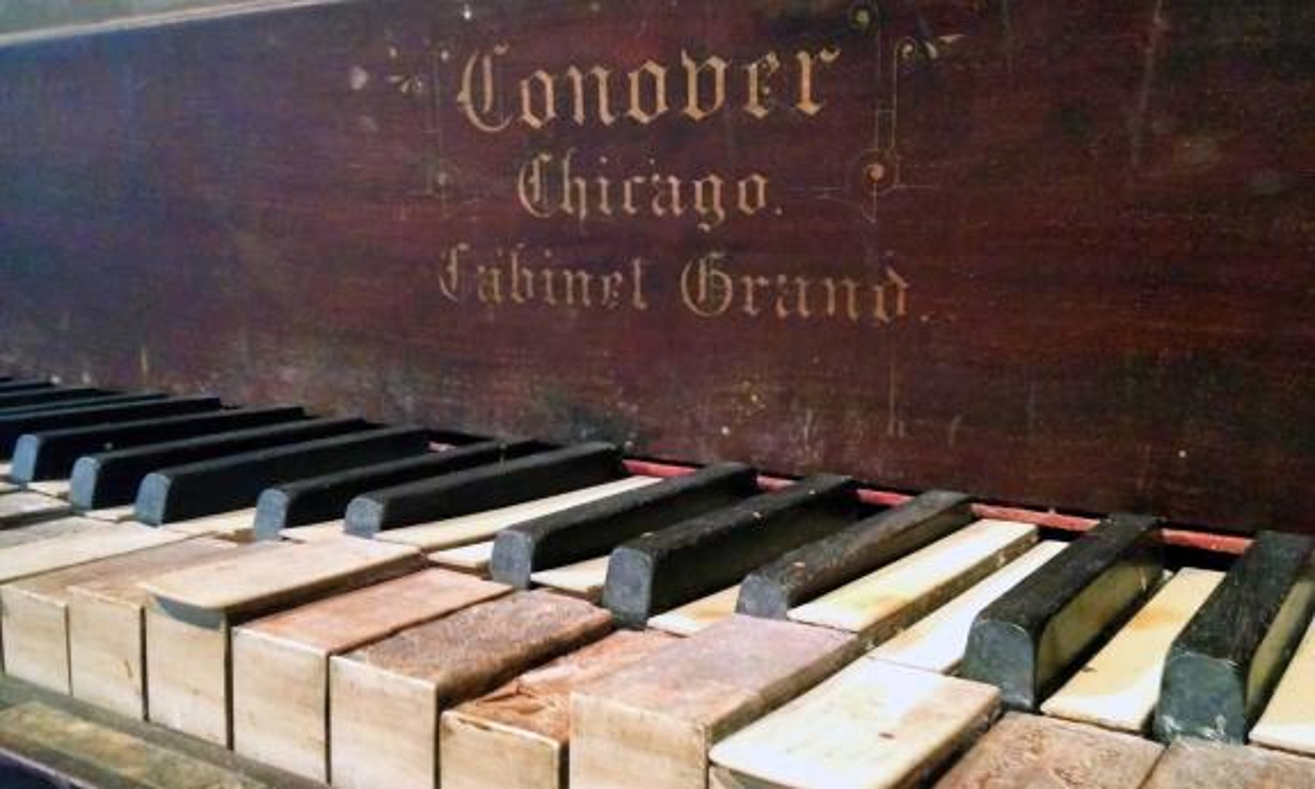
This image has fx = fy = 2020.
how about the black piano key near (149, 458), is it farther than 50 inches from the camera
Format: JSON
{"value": false}
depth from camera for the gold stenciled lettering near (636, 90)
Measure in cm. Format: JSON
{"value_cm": 55.0}
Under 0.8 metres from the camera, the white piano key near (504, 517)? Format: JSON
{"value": true}
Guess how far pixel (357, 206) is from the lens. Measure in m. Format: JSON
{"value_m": 0.618}
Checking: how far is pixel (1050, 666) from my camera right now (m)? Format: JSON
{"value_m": 0.393}
